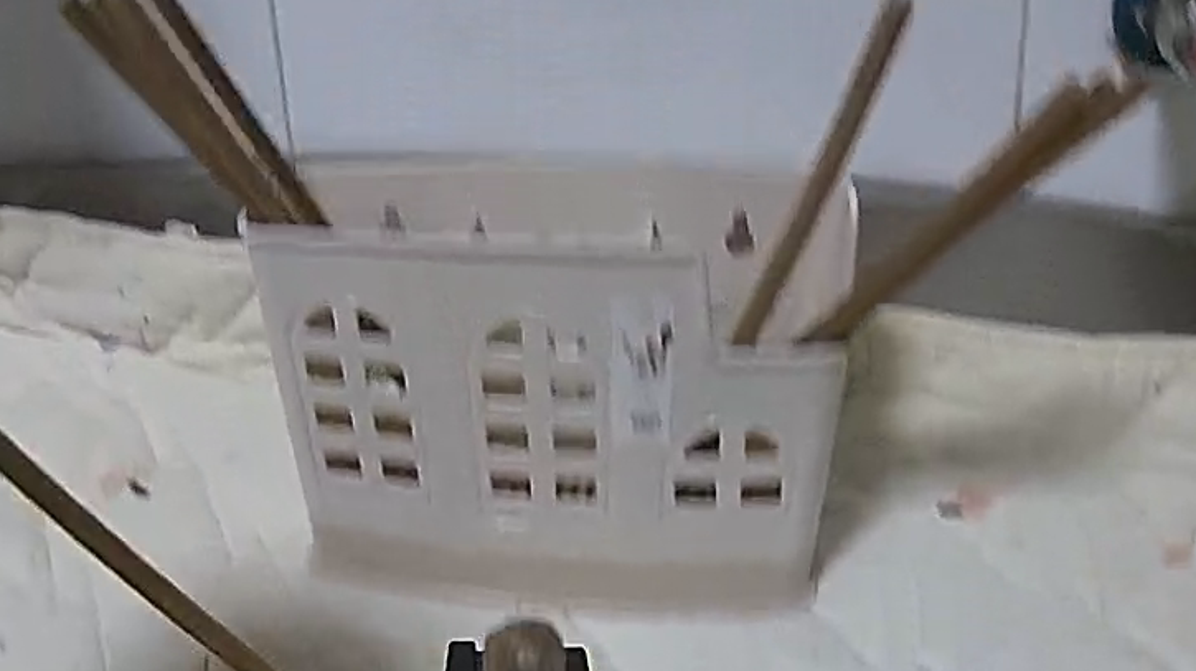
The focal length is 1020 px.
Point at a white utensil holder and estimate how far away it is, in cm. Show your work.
Location: (518, 391)
Edges: (279, 373), (839, 394)
Span in the image = sqrt((839 - 279)^2 + (394 - 373)^2) = 560 px
Actual span: about 18.6 cm
Distance from the camera = focal length * actual span / span in the image = 1020 * 18.6 / 560 = 33.9 cm
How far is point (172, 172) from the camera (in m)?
0.475
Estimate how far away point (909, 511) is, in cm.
39.3
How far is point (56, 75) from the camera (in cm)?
48.5
